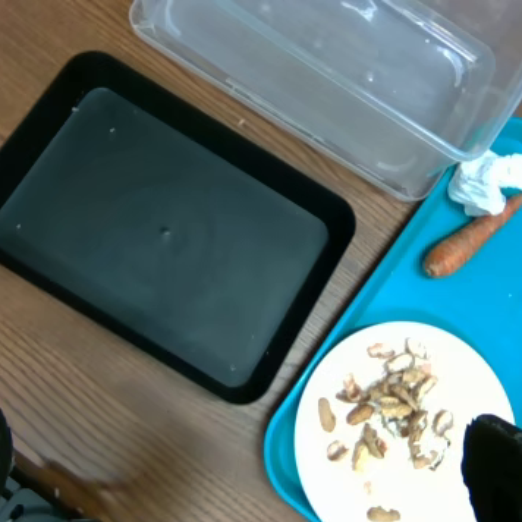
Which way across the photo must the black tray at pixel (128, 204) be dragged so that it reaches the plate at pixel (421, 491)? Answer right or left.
right
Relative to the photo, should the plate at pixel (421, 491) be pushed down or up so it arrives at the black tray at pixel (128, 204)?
up
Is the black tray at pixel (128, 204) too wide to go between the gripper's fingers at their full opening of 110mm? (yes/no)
yes
